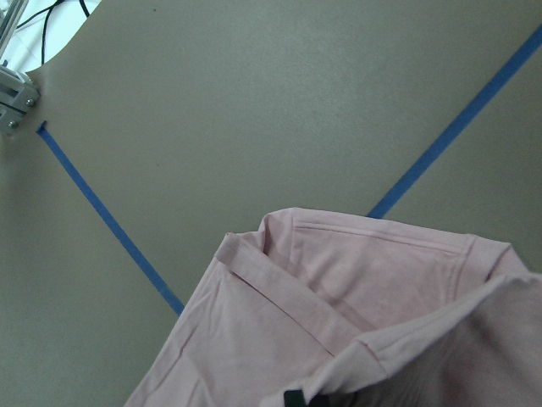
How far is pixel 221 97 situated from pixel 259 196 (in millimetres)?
106

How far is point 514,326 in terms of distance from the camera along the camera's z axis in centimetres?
24.1

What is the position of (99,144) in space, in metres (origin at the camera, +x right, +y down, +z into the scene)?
(-0.181, -0.061, 0.411)

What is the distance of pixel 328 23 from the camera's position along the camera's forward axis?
34.8 cm

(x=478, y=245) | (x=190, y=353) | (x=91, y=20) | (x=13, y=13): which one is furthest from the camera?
(x=13, y=13)

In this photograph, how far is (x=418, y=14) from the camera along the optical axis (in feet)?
1.050

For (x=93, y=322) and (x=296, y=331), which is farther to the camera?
(x=93, y=322)

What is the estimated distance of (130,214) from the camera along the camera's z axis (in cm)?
37.8

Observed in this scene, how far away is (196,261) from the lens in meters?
0.343

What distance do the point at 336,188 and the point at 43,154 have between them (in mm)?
335

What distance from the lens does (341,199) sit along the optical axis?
309 mm

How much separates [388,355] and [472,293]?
73 millimetres

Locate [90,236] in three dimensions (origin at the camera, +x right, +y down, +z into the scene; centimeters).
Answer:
(-18.1, 3.5, 38.9)

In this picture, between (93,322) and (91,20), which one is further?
(91,20)

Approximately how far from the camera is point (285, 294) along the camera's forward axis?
308mm

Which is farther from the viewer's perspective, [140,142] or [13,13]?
[13,13]

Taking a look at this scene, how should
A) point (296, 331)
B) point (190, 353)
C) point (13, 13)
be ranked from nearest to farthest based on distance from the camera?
point (296, 331)
point (190, 353)
point (13, 13)

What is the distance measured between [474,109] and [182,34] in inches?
11.35

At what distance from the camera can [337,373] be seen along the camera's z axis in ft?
0.663

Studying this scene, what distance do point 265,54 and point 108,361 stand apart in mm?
313

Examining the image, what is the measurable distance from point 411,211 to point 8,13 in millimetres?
569

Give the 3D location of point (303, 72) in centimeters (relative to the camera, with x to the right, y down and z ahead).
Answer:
(2.8, -11.4, 34.5)

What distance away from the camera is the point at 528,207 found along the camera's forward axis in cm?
26.4
